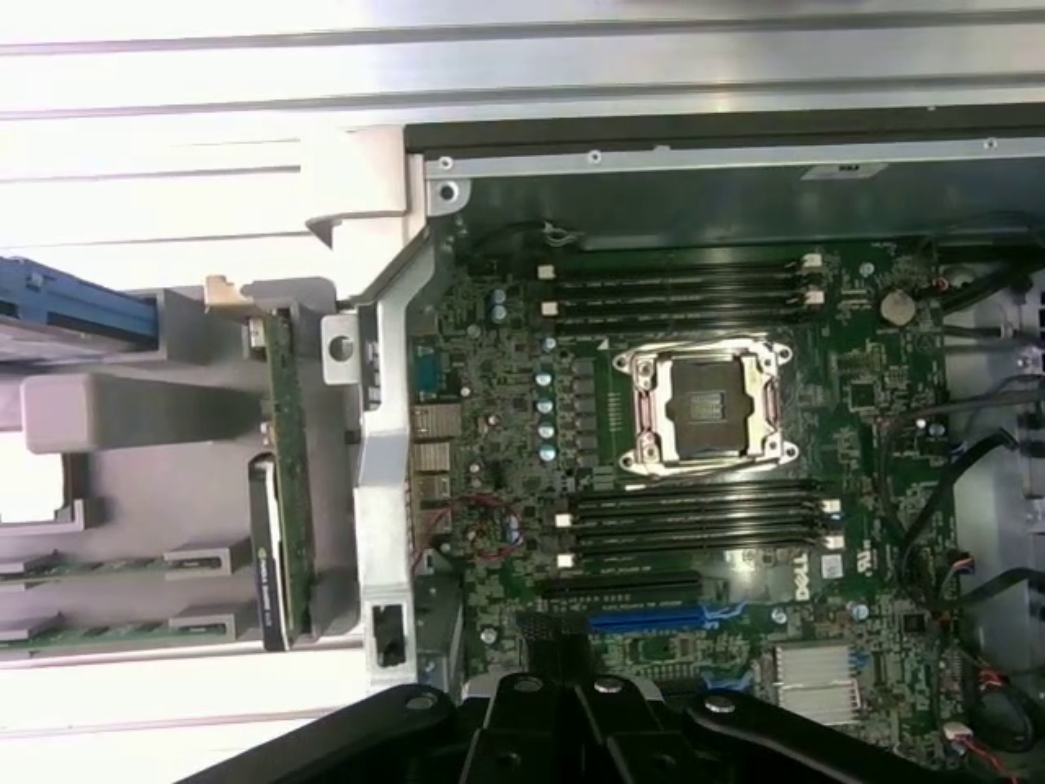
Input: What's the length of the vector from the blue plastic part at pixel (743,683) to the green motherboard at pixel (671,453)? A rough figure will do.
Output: About 14 centimetres.
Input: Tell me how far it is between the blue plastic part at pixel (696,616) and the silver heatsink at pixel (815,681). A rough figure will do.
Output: About 8 centimetres.
